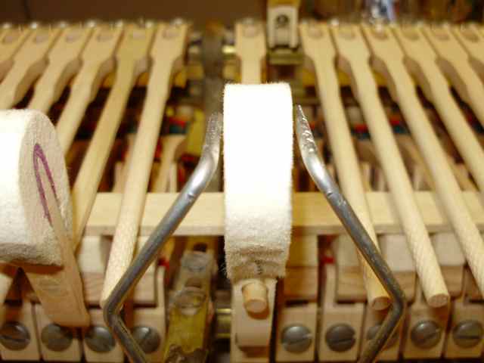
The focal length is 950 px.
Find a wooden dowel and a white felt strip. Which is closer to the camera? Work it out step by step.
Wooden dowel: pixel (342, 144), depth ~ 23.6 cm
White felt strip: pixel (257, 178), depth ~ 17.1 cm
Depths: 17.1 < 23.6
Closer: white felt strip
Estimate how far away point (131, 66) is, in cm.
27.5
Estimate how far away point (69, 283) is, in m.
0.207
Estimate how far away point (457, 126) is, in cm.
24.3
